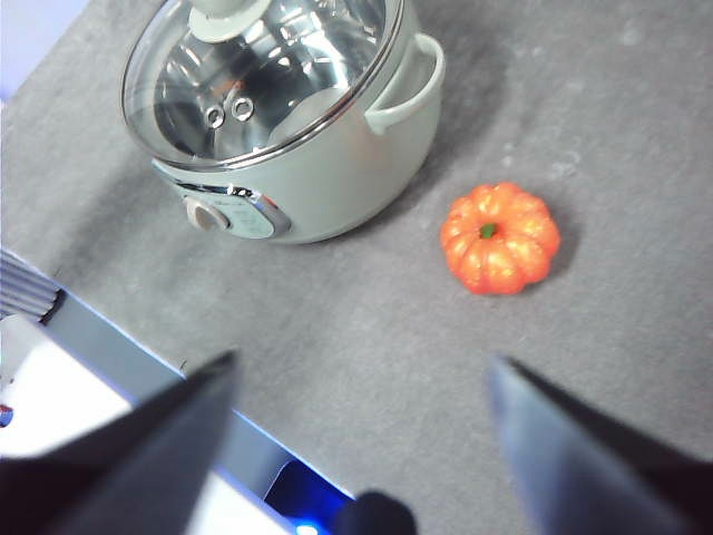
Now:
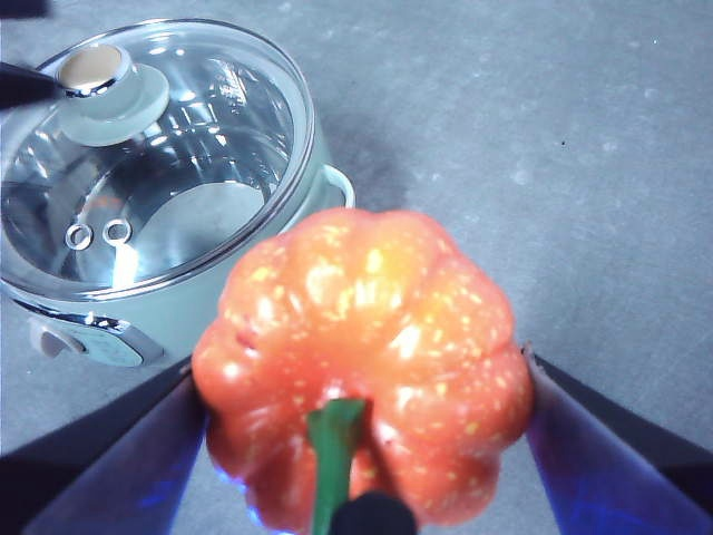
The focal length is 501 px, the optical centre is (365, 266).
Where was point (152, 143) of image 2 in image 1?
[269, 55]
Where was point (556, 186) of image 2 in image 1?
[670, 41]
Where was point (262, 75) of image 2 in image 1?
out of view
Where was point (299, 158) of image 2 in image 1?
[389, 30]
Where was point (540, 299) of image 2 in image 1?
[651, 156]
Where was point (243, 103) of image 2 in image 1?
out of view
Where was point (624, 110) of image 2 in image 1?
out of view
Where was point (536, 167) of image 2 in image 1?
[648, 25]
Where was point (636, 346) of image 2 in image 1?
out of view
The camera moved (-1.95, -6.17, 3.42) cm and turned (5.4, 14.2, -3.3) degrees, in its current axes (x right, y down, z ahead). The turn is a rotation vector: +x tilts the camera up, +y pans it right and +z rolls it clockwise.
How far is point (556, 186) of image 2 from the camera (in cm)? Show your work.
Match in image 1: (670, 41)
Lens distortion: small
With the camera's turn undone = (670, 41) rotated by (-5.4, -14.2, 3.3) degrees = (522, 128)
Shift in y = 128 - 186 = -58 px
Pixels from centre = 128 - 266 = -138 px
Depth = (focal length * move down - pixels from centre * move ahead) / shift = (501 * (-6.17) - (-138) * 3.42) / (-58) = (-3091.17 - (-471.96)) / (-58) = -2619.21 / (-58) = 45.2 cm
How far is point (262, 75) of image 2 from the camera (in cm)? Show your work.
Match in image 1: out of view, so can't triangulate
Depth by eye: about 37.5 cm
